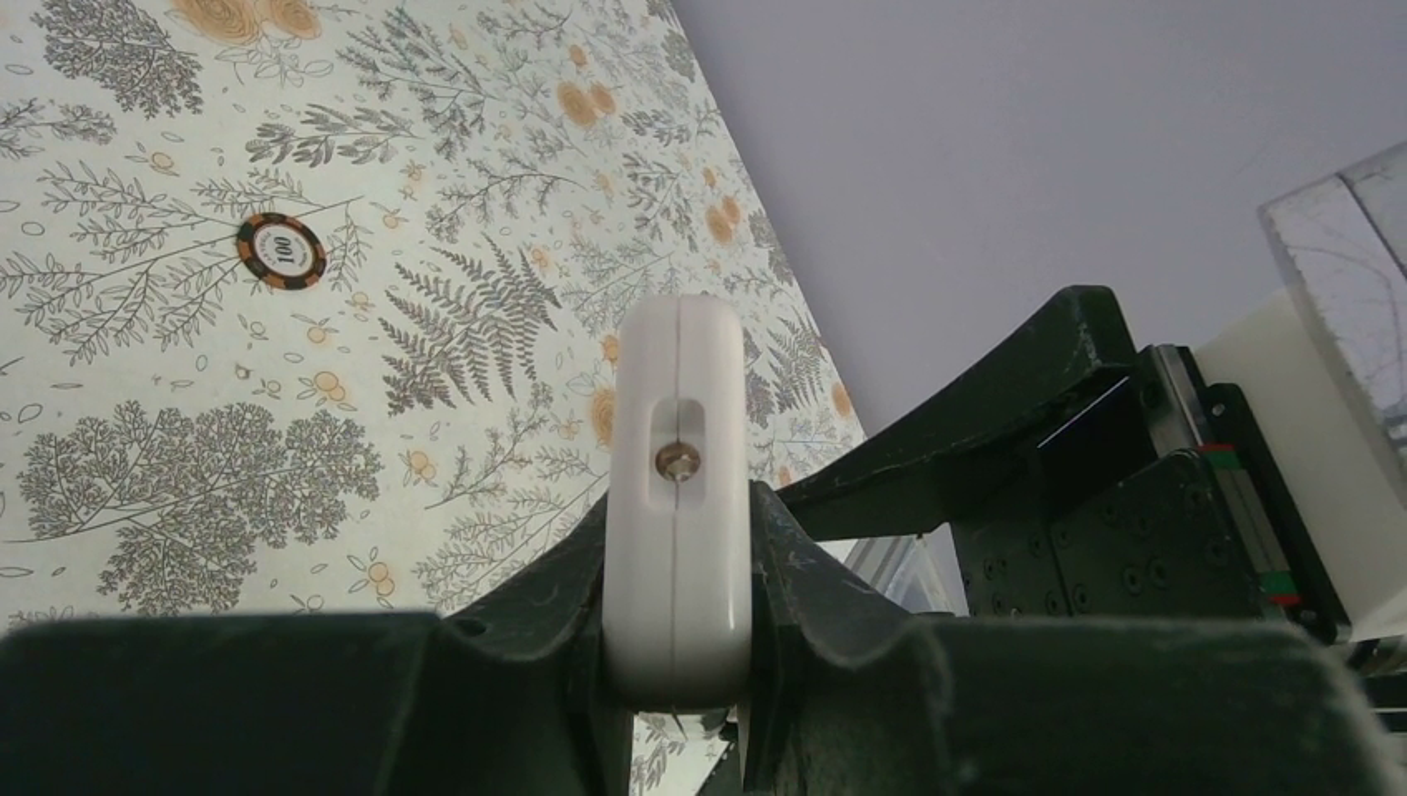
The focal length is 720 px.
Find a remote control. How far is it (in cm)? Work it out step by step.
Location: (674, 398)
Edge pixels: (676, 296), (676, 705)
Size in pixels = 705 − 296 = 409 px
Physical size ≈ 5.0 cm
Distance from the camera = focal length × physical size ÷ size in pixels = 720 × 5.0 ÷ 409 = 8.8 cm
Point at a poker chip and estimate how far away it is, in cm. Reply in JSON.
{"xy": [277, 249], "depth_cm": 34.2}
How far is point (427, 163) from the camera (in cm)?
43.3
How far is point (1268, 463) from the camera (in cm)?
13.1
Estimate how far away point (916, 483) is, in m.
0.18
